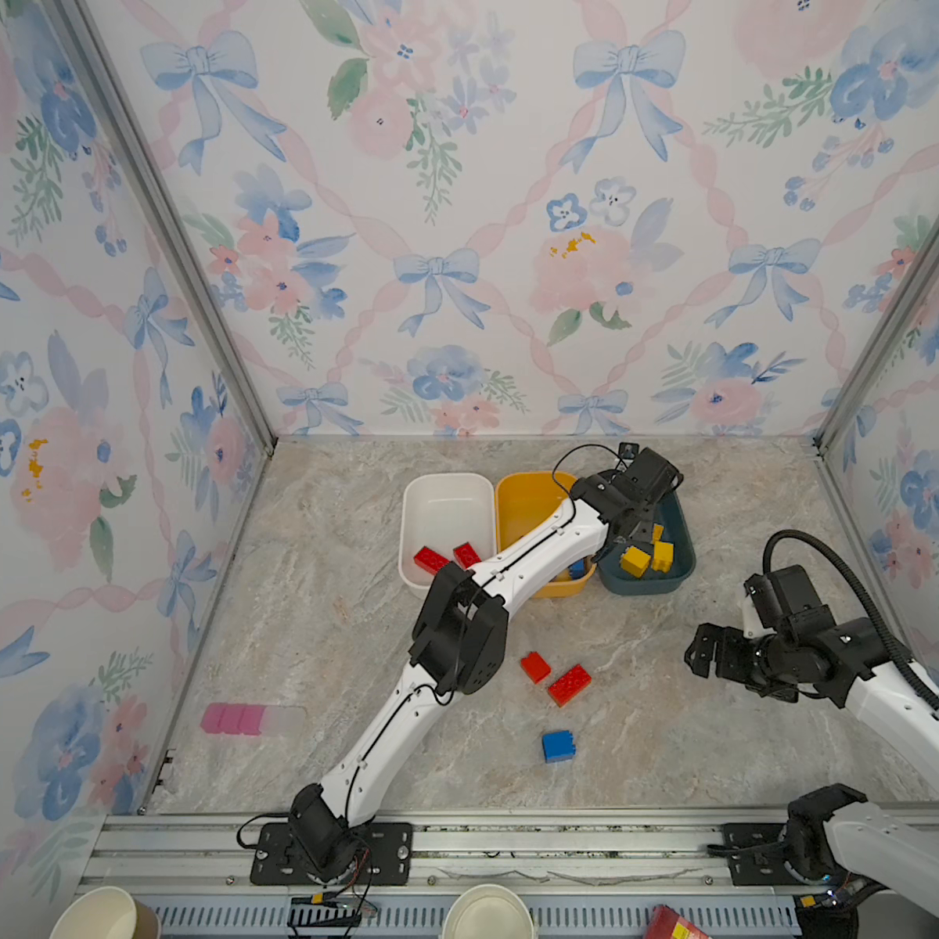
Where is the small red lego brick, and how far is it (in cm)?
(537, 668), 91.3 cm
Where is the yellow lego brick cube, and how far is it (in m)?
(635, 562), 1.012 m
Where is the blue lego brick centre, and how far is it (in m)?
(560, 745), 0.844 m
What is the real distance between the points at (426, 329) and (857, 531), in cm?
91.5
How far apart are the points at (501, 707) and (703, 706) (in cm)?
30.4
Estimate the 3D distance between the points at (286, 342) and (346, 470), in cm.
26.6
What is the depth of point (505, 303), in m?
1.032
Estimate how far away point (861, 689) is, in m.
0.535
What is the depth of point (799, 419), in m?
1.238
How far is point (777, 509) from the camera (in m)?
1.124
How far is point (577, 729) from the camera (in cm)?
86.1
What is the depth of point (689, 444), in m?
1.233
